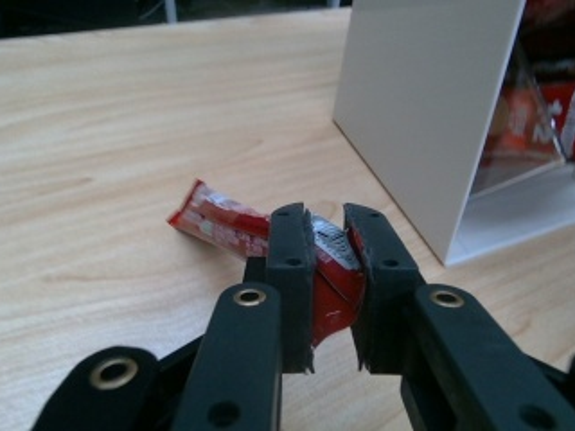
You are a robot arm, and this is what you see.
### camera to the white dispenser box at (415, 108) distance pls
Measure in millimetres. Number only.
180

### Measure the straight-line distance from the spot at pixel (394, 202) to the wooden counter at (67, 135). Measure in millimetres. Number only.
192

### Camera-to-wooden counter at (67, 135) range? Measure in millimetres. Number only.
225

### How far from the camera would you say the spot at pixel (144, 78) is? Measure in millimetres. Number only.
273

### If you measured from the camera, would the spot at pixel (108, 22) or the spot at pixel (35, 273) be closer?
spot at pixel (35, 273)

